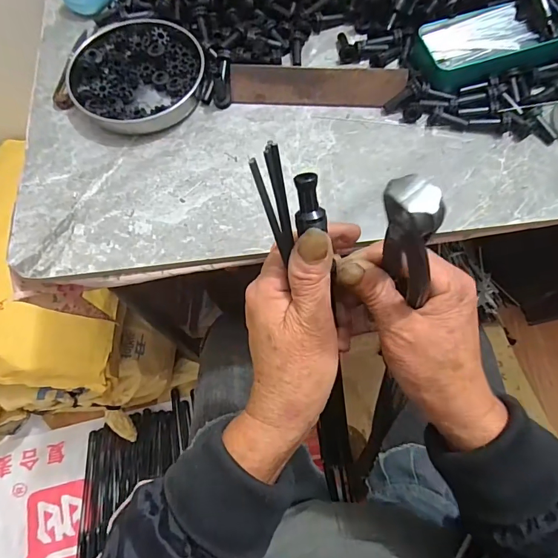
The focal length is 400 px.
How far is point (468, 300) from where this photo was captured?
8.94 inches

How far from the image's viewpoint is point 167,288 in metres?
0.68

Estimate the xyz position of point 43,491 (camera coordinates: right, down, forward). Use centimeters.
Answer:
(-59.5, 53.8, 101.0)

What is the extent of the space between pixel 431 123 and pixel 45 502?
1190 millimetres

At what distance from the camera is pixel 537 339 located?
44.92 inches

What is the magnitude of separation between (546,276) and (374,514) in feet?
2.86

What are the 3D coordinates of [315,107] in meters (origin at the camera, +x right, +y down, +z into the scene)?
(0.039, -0.185, 0.430)

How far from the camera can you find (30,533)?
38.48 inches

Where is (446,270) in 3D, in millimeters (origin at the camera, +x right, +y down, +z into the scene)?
(97, -5, 233)

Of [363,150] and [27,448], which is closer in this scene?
[363,150]

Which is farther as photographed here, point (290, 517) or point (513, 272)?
point (513, 272)

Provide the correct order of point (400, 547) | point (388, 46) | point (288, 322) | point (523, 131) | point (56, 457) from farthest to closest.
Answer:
point (56, 457), point (388, 46), point (523, 131), point (400, 547), point (288, 322)

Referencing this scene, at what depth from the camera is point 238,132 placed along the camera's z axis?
41.9 cm

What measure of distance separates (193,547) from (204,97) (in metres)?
0.41

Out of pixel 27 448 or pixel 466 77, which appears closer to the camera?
pixel 466 77

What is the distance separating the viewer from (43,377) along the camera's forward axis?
79.8 centimetres

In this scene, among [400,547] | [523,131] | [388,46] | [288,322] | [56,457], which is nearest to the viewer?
[288,322]

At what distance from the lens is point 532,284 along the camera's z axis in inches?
40.54

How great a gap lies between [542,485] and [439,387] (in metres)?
0.08

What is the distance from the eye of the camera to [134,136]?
424mm

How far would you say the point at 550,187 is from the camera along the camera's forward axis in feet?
1.27

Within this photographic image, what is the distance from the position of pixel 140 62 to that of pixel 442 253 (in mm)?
985

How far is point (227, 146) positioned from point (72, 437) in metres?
0.98
